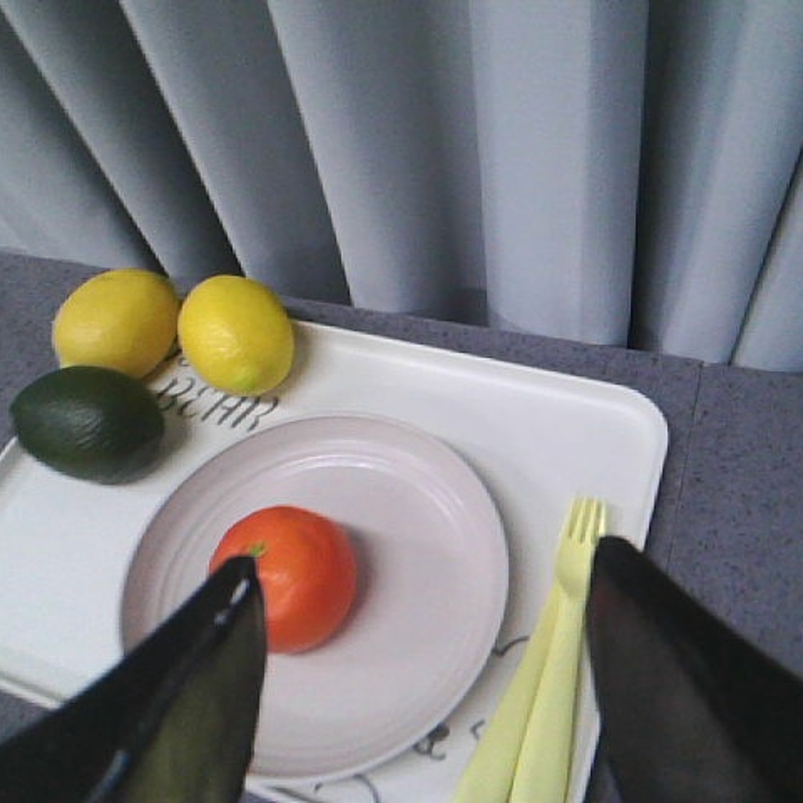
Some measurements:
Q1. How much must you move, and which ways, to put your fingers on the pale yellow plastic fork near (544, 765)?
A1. Should be 50 mm to the right, 208 mm down and 178 mm forward.

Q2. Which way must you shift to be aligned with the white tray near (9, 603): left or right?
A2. Left, that's it.

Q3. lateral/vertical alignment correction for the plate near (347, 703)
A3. Move the gripper 38 mm to the left and 209 mm down.

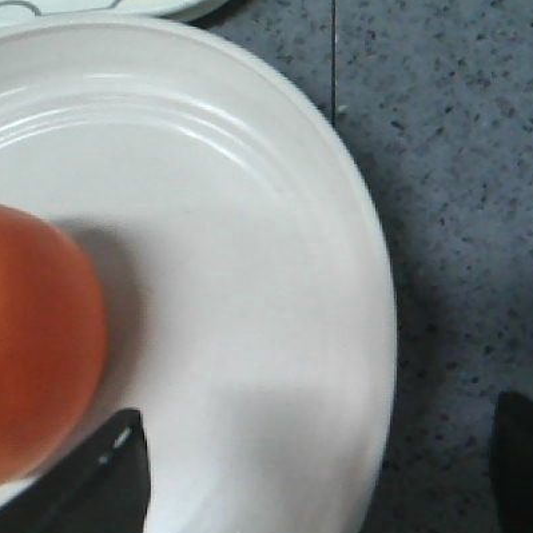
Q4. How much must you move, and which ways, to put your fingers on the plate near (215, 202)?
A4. Should be 32 mm to the left, 23 mm up and 84 mm forward.

